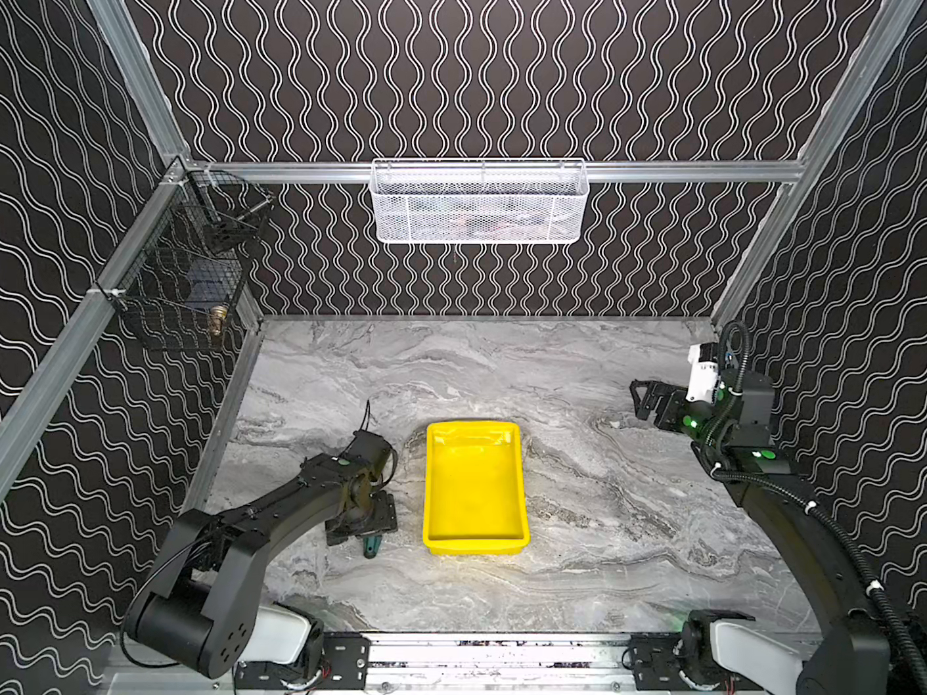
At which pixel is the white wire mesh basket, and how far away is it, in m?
(478, 201), 0.616 m
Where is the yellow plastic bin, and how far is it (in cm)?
(476, 495), 92.7 cm
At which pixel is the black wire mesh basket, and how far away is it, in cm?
(189, 275), 92.5 cm
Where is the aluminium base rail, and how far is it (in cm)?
(403, 666), 77.1 cm
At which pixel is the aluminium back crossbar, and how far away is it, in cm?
(198, 173), 92.8 cm
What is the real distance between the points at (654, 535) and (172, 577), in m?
0.768
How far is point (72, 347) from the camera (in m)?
0.649
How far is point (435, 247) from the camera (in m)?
1.118
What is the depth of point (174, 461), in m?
0.932
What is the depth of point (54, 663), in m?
0.660
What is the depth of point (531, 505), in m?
0.924
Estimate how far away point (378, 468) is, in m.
0.767
